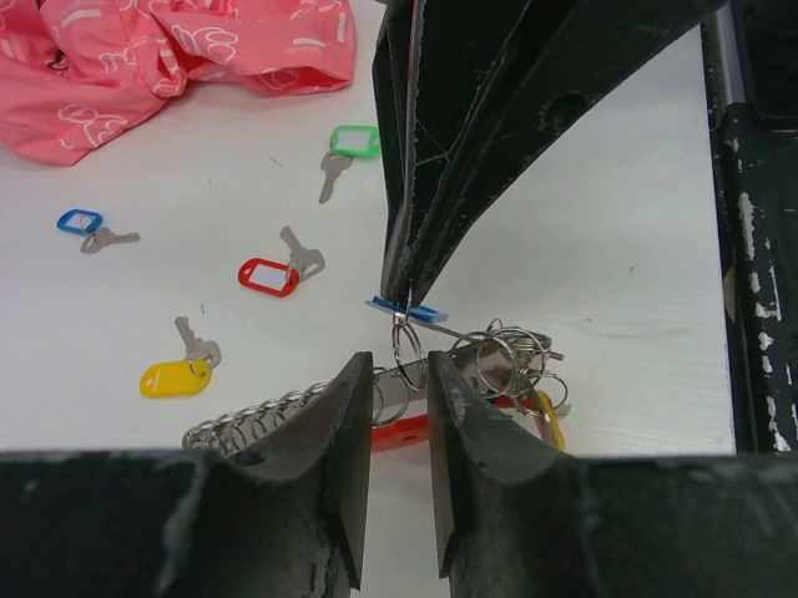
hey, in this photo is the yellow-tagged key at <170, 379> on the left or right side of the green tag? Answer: left
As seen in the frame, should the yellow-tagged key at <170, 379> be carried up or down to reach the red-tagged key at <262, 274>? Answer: up
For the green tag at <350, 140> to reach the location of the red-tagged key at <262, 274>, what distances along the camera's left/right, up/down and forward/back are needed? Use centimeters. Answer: 5.4 cm left, then 10.3 cm down, then 4.0 cm back
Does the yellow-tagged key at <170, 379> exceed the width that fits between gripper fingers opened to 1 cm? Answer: yes
